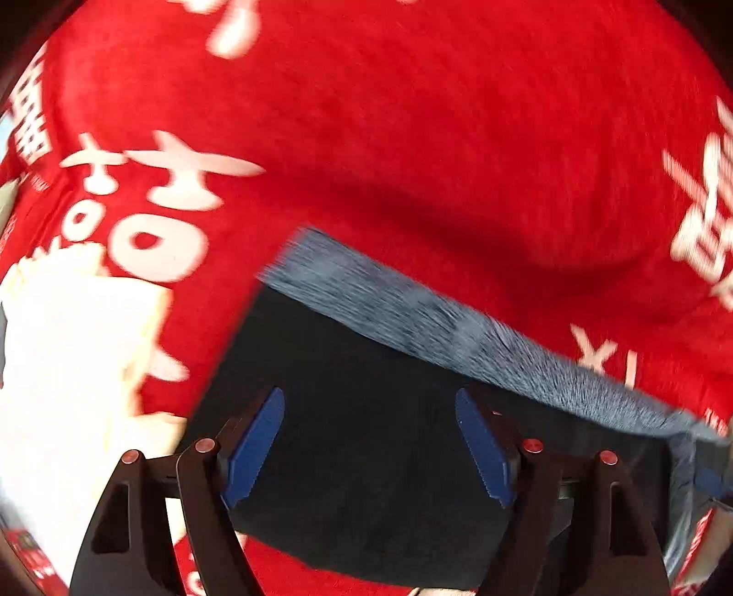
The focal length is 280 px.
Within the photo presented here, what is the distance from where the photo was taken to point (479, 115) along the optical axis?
0.112 metres

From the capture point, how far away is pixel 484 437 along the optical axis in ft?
0.275

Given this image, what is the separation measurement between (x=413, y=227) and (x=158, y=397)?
0.242 m

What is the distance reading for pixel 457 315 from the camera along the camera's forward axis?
0.194 metres

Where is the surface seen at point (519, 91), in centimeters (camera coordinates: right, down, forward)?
(7.4, -10.9, 9.3)

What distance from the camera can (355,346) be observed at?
7.15 inches

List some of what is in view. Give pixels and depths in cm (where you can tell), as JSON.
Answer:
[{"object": "cream cloth", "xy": [69, 367]}, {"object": "dark pants", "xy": [367, 413], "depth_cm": 16.9}, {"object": "red blanket", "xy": [412, 115], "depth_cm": 12.6}, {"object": "grey patterned band", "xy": [458, 321]}]

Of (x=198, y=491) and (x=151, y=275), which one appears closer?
(x=198, y=491)

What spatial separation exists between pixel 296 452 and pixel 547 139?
9.18 inches

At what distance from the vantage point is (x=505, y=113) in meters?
0.105

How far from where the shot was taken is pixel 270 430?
0.096 meters

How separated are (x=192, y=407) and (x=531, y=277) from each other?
0.277m

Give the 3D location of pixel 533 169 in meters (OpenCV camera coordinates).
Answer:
(0.091, -0.078, 0.123)

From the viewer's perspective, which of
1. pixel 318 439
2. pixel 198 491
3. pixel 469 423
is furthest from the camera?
pixel 318 439

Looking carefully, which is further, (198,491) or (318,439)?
(318,439)

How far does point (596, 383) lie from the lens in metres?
0.181

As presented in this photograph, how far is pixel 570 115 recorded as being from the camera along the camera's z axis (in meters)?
0.089

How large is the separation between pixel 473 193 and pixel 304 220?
0.140 m
